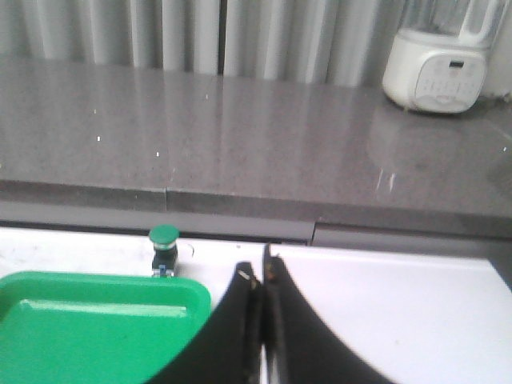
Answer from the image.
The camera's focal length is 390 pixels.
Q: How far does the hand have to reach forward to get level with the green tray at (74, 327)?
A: approximately 27.6 centimeters
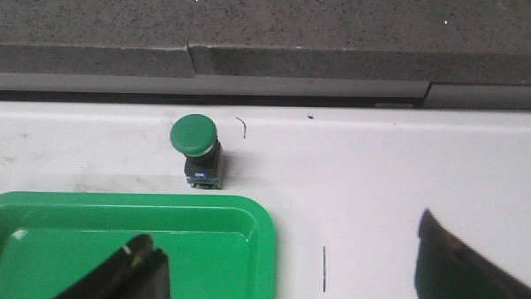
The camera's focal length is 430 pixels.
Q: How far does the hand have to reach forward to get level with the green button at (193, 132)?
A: approximately 23.6 centimeters
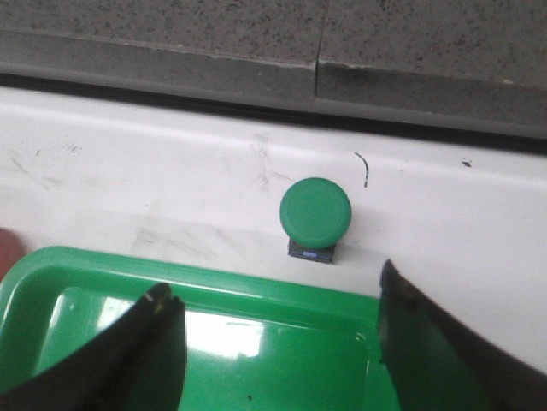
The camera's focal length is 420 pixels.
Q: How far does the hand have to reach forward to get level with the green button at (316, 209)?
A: approximately 10.6 centimeters
